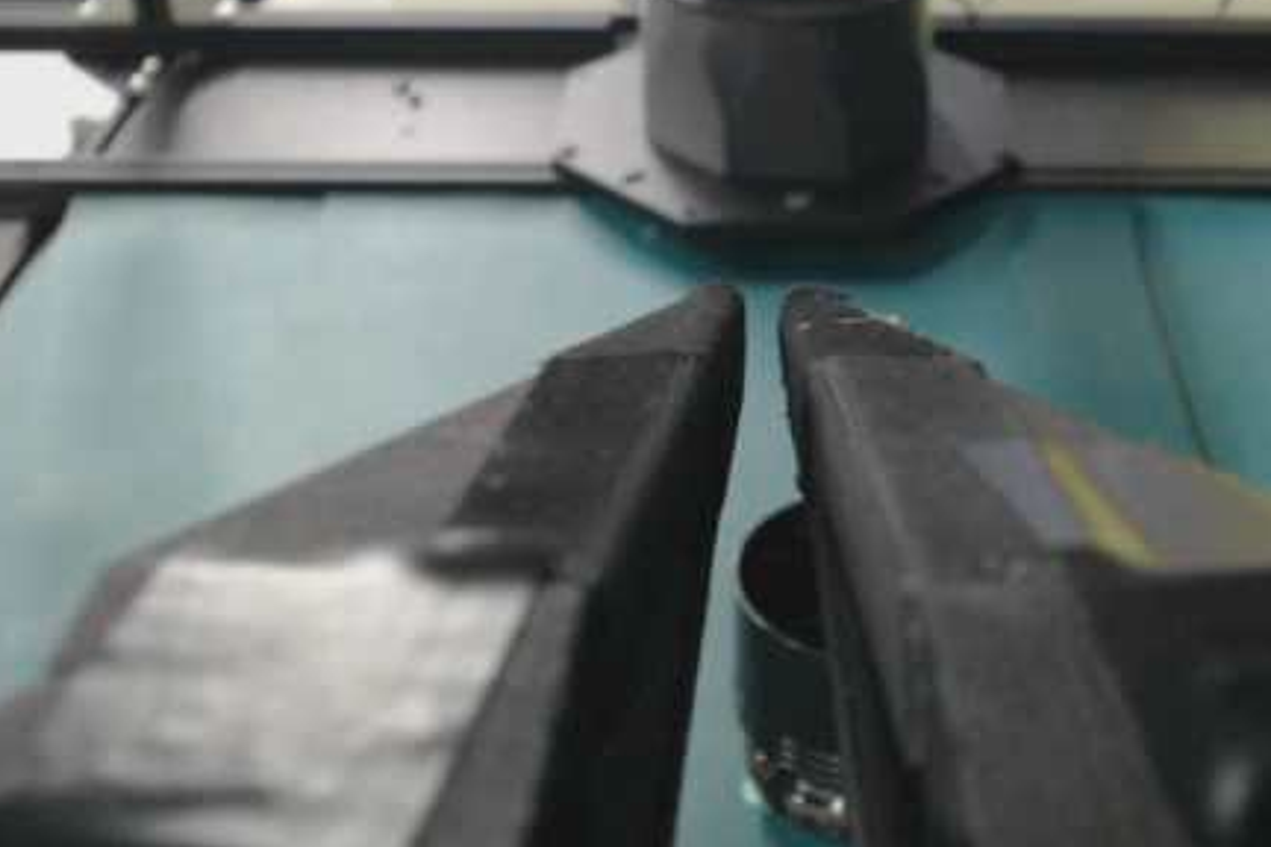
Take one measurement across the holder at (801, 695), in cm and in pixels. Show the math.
True span: about 8.1 cm
Edge pixels: (760, 520), (802, 823)
Apparent span = sqrt((802 - 760)^2 + (823 - 520)^2) = 306 px
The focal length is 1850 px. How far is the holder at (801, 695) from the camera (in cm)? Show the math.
Distance = focal length * true span / apparent span = 1850 * 8.1 / 306 = 49.0 cm
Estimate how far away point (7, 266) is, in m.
0.76
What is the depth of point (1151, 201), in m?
0.82
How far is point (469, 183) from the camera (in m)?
0.82
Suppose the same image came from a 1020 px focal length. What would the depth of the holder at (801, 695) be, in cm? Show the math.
Distance = focal length * true span / apparent span = 1020 * 8.1 / 306 = 27.0 cm
